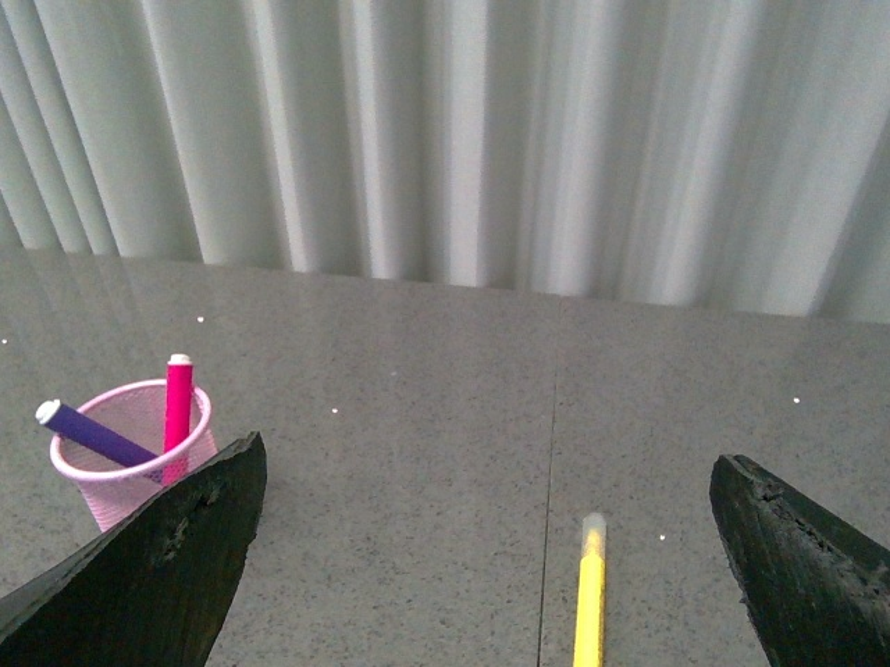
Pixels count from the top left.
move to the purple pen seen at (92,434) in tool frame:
20.8 centimeters left; 13.2 centimeters down; 16.5 centimeters forward.
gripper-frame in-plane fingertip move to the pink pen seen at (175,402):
17.0 centimeters left; 12.8 centimeters down.
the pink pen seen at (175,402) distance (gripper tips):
28.6 centimeters.
